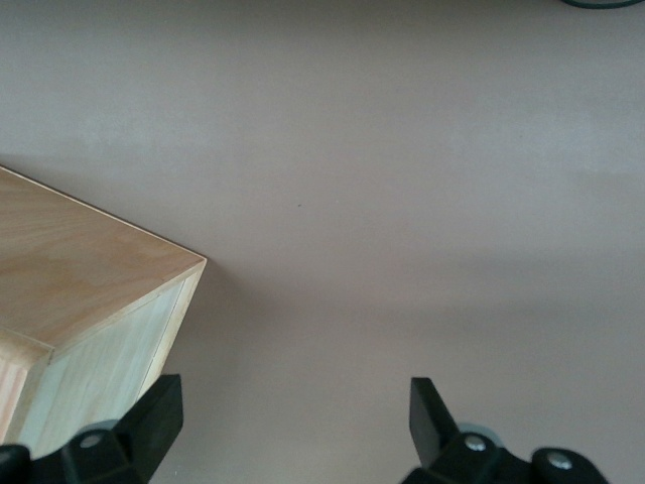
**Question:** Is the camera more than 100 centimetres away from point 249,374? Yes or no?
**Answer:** no

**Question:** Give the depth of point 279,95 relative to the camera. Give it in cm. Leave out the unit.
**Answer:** 53.4

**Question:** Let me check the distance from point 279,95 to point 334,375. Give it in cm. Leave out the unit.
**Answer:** 41.7

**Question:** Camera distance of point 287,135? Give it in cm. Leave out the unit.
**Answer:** 54.4

